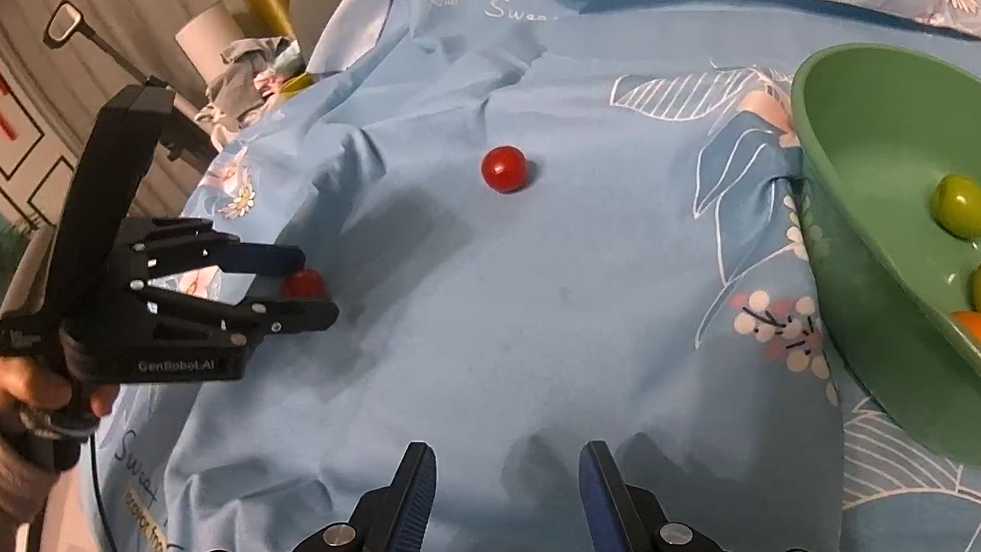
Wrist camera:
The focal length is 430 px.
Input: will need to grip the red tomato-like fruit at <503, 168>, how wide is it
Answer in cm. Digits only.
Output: 2.7
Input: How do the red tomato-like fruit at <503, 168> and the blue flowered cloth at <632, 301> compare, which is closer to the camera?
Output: blue flowered cloth
